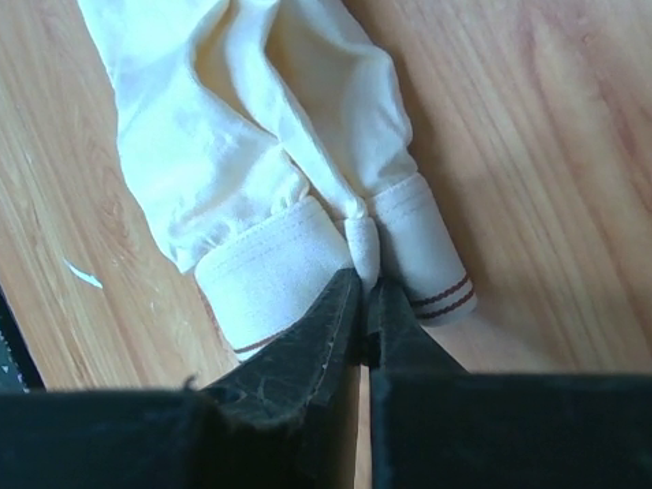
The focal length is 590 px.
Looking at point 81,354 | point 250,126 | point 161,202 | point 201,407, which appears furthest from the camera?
point 81,354

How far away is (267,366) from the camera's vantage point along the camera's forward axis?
88 mm

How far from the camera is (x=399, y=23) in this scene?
0.445ft

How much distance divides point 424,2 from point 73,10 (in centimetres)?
15.7

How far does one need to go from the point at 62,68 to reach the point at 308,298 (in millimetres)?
162

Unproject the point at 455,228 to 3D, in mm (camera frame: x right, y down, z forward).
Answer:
(32, -4, 143)

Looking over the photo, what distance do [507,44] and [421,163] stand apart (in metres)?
0.036

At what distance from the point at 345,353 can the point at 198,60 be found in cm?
9.6

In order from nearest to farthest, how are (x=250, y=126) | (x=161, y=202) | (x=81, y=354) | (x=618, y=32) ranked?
1. (x=618, y=32)
2. (x=250, y=126)
3. (x=161, y=202)
4. (x=81, y=354)

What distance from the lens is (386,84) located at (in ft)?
0.454

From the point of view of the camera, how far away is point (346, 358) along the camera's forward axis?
98mm

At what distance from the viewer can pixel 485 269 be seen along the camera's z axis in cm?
14.1

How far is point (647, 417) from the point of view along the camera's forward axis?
32 millimetres

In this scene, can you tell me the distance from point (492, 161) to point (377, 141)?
0.092 ft

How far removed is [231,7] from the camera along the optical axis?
0.150 m

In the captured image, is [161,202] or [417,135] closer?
[417,135]

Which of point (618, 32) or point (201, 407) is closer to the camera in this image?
point (201, 407)

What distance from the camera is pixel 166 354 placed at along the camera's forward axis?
26.4 cm

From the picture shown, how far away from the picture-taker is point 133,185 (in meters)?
0.179

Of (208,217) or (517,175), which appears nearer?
(517,175)

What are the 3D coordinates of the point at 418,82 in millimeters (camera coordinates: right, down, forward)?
(22, -39, 137)

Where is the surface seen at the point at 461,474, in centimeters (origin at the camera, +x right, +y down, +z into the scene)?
(0.7, 1.2, 3.1)
